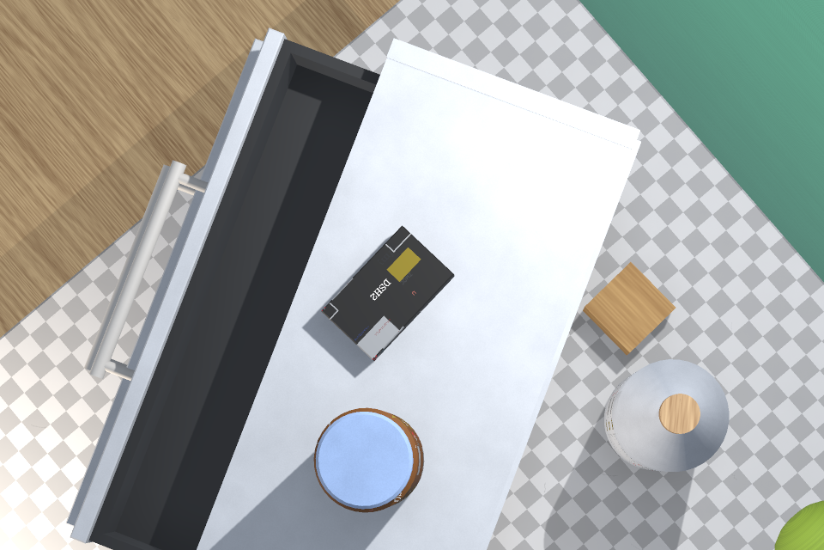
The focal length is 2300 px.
Straight-line distance, point (630, 422) to the jar @ (368, 460): 0.36 metres.
Relative to the camera, the block @ (628, 308) sits at a depth of 1.98 metres.
By my estimate, the box @ (388, 293) is 1.60 metres from the camera.
By my estimate, the jar @ (368, 460) is 1.48 metres from the camera.
The distance separating the box @ (388, 293) and the bottle @ (667, 417) is roughly 0.26 metres.
Seen from the camera, point (209, 274) lies at a depth of 1.68 metres.
